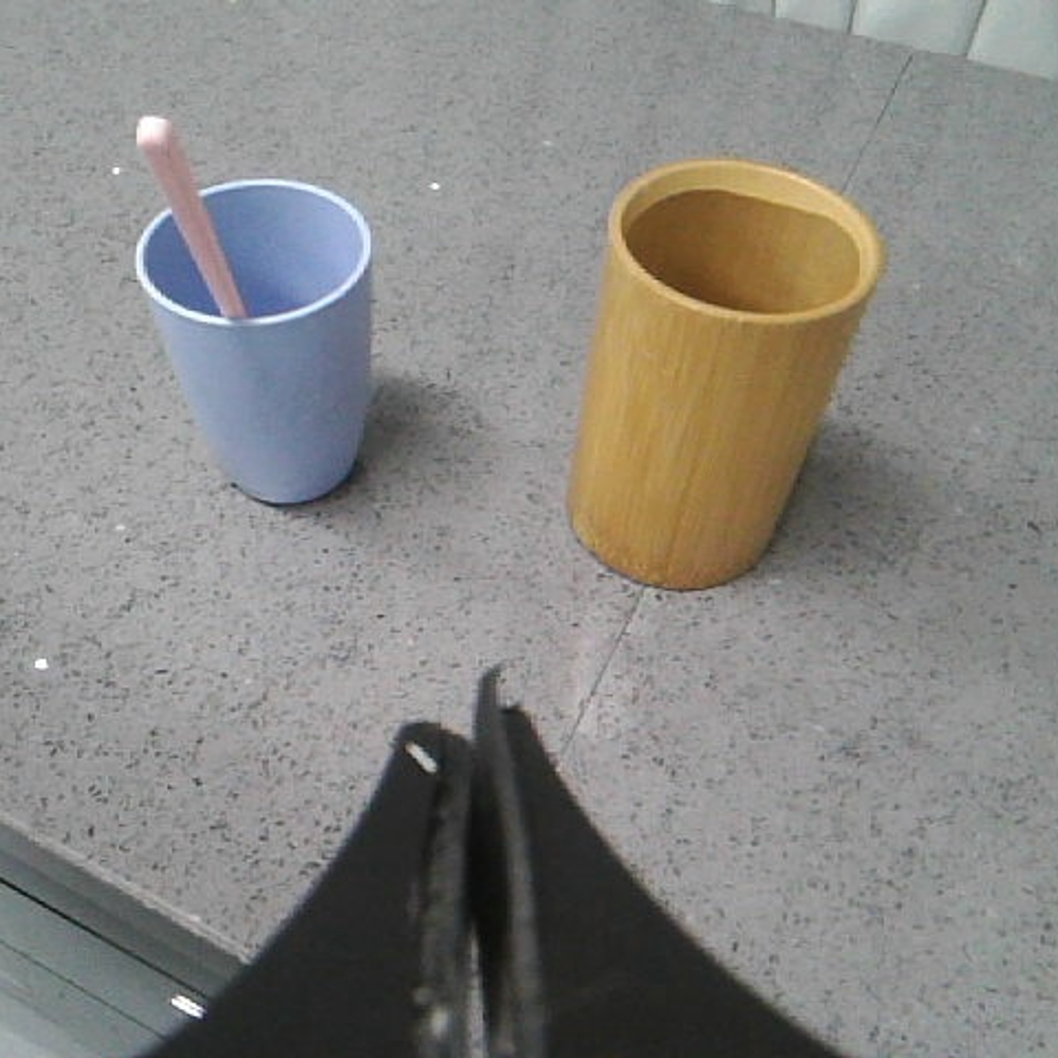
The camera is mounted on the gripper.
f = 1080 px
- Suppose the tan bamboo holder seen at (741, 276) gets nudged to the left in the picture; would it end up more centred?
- yes
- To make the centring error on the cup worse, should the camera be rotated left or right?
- right
